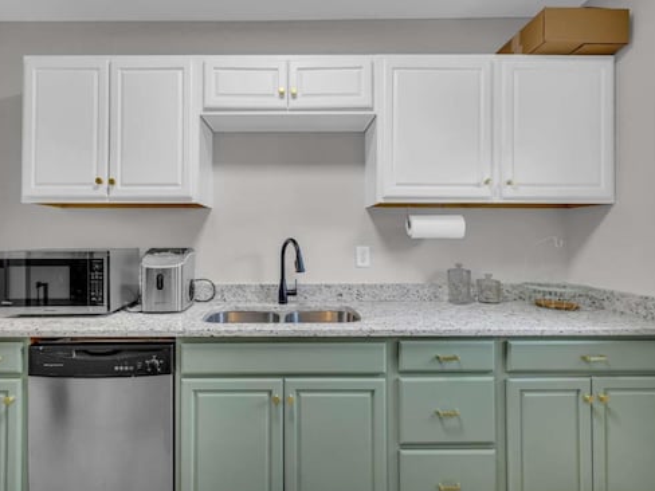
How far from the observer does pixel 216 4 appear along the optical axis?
2301 mm

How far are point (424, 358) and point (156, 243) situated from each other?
1.57m

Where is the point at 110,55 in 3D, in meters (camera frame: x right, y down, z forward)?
(-1.15, -1.01, 2.24)

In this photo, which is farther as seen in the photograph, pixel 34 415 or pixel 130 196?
pixel 130 196

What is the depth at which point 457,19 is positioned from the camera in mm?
2566

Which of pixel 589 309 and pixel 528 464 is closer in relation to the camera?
pixel 528 464

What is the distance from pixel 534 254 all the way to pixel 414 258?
2.25 feet

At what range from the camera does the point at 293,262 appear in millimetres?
2547

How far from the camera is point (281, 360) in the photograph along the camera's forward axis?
6.04 ft

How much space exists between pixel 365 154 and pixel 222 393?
1.47m

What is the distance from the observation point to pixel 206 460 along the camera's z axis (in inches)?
71.1

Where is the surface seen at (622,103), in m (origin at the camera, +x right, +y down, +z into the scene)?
(1.40, -0.68, 2.24)

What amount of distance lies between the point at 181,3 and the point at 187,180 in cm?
99

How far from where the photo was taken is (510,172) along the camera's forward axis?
7.38 ft

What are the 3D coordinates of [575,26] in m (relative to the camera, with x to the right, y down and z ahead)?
(1.14, -1.02, 2.14)

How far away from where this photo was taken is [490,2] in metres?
2.41

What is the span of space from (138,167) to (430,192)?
1.42 m

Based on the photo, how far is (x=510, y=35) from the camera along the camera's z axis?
2.60m

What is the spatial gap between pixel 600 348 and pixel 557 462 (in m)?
0.50

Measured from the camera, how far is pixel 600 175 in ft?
7.45

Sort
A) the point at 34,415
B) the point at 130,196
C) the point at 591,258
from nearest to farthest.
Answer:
the point at 34,415 → the point at 130,196 → the point at 591,258

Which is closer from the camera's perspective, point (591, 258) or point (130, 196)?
point (130, 196)

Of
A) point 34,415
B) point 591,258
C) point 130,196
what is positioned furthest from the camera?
point 591,258
